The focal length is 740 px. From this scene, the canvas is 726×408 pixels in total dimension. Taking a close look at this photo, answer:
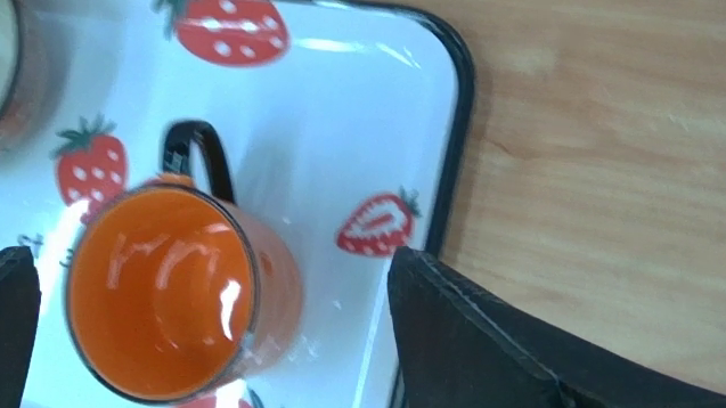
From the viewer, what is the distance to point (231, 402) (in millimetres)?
367

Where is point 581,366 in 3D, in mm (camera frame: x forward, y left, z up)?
(91, -24, -19)

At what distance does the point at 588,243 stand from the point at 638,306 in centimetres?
3.3

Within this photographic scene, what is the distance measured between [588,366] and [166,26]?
0.358 meters

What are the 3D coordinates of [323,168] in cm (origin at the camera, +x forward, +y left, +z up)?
(37.6, 2.2, 1.8)

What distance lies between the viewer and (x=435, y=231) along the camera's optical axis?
0.352m

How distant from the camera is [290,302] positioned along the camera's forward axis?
13.29 inches

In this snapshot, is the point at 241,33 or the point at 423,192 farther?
the point at 241,33

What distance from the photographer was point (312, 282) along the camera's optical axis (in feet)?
1.210

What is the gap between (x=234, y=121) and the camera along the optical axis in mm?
387

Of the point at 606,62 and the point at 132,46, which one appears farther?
the point at 132,46

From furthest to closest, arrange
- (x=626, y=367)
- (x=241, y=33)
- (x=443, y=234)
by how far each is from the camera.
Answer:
(x=241, y=33) > (x=443, y=234) > (x=626, y=367)

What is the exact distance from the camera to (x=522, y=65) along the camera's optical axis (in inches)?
14.61

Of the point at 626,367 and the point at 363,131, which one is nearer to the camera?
the point at 626,367

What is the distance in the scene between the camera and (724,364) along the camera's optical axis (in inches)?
13.45

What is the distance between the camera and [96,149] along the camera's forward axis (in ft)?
1.309

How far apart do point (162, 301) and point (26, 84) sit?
0.434 ft

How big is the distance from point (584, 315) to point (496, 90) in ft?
0.362

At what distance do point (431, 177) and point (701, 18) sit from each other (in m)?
0.137

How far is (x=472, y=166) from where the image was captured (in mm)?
368

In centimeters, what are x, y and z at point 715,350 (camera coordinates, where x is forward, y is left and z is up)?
(34.3, -14.3, -6.1)

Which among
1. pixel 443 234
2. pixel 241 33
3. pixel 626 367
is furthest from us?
pixel 241 33

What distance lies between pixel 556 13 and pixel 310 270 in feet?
0.561
